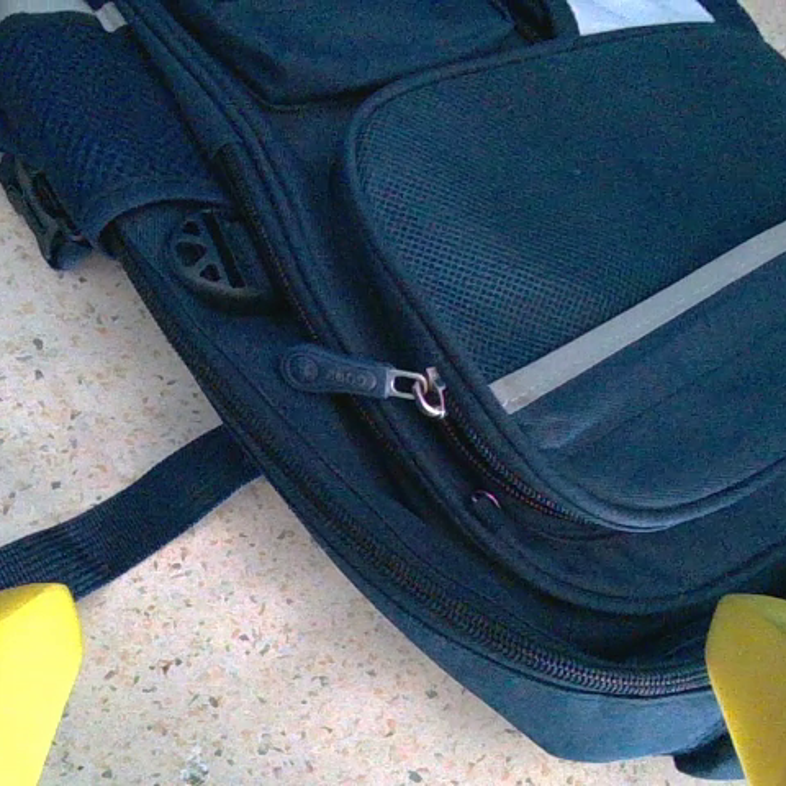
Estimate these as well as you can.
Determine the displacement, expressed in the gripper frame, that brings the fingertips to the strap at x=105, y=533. Go 9.4 cm left, 6.3 cm down and 9.6 cm forward.
